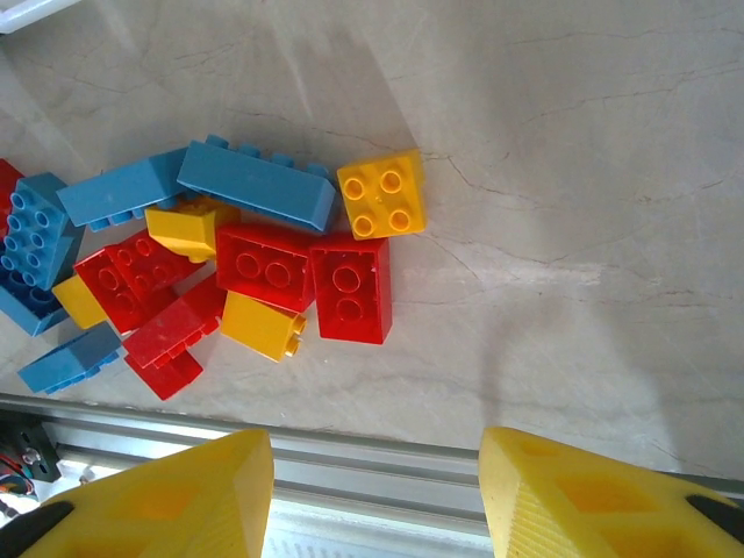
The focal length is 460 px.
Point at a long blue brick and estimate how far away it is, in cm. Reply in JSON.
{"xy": [283, 192], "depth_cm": 18.6}
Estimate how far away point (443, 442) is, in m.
0.258
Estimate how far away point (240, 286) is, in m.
0.226
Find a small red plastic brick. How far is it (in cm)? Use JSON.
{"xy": [350, 267], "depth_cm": 20.1}
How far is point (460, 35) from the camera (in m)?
0.171
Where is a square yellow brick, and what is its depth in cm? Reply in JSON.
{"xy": [380, 186], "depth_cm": 18.1}
